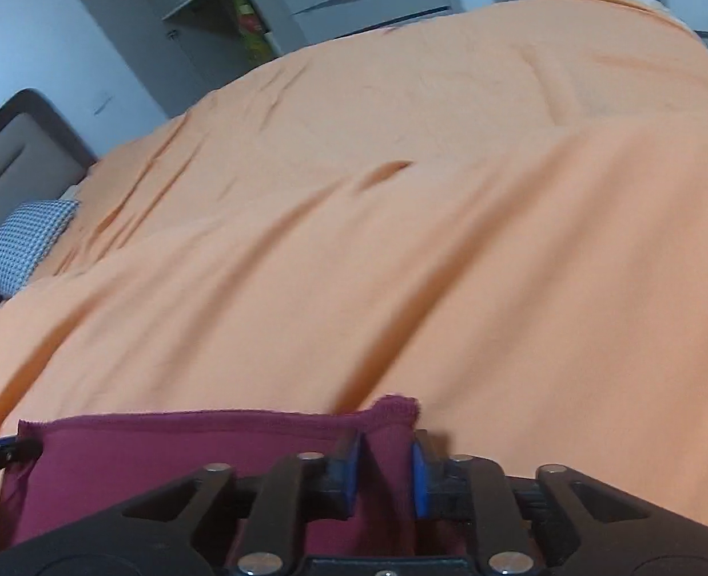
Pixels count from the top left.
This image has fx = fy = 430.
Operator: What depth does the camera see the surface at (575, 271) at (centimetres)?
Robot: 16.4 cm.
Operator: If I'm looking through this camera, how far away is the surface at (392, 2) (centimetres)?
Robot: 183.1 cm.
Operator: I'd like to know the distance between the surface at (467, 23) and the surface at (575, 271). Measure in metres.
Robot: 0.870 m.
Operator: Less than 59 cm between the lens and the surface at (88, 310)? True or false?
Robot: True.
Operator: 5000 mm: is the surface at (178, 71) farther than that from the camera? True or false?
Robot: False.
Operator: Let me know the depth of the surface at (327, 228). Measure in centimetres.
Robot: 26.1 cm.
